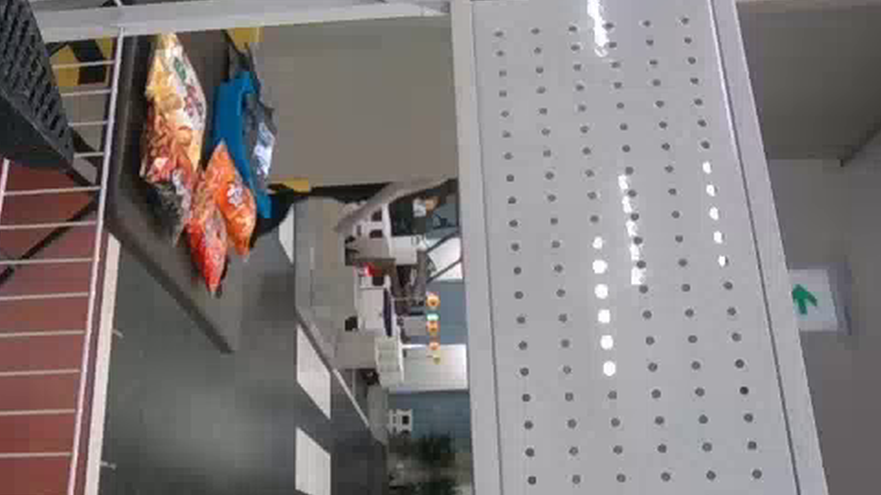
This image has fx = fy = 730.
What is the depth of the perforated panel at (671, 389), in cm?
41.9
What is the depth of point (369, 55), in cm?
203.1
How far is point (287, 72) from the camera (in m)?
2.08
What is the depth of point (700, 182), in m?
0.45
